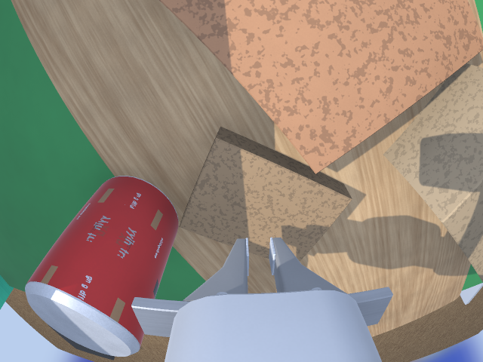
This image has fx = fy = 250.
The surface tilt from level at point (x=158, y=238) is 90 degrees.
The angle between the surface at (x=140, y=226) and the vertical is 0 degrees.
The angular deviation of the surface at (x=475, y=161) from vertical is 0 degrees.
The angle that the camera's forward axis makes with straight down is 31 degrees.
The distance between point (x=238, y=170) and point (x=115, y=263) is 9cm.
